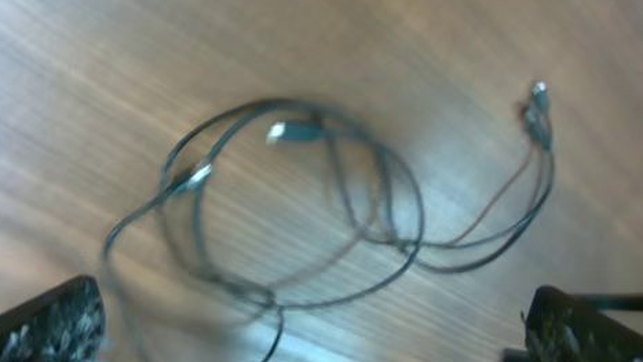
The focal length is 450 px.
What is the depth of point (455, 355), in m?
0.443
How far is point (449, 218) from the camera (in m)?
0.392
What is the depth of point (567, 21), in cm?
38.5
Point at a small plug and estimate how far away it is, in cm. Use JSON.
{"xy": [295, 131], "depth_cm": 31.5}
